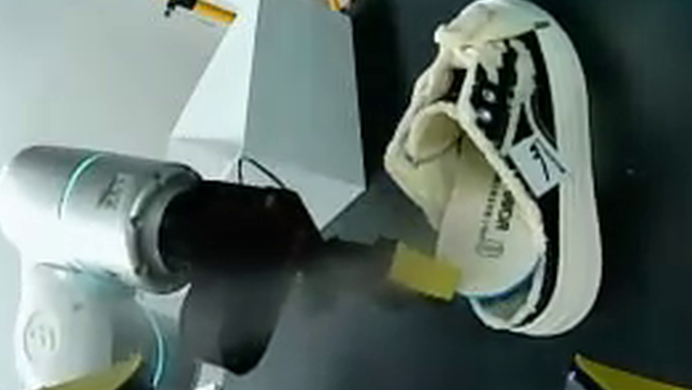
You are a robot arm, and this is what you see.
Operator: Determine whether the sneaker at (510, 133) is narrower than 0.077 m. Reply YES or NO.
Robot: NO.
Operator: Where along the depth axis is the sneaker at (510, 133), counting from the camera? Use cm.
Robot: 32.0 cm.
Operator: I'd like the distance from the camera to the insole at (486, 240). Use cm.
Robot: 32.6 cm.
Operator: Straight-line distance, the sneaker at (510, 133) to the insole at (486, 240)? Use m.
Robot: 0.064 m.
